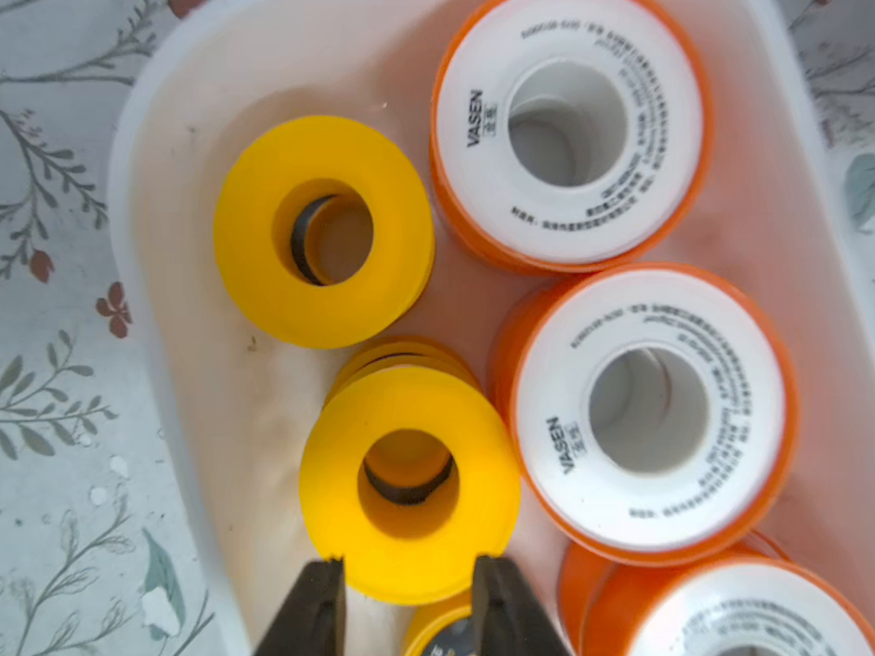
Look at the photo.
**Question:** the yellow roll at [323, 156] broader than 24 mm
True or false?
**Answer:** True

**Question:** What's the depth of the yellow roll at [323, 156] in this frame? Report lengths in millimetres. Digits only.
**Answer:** 139

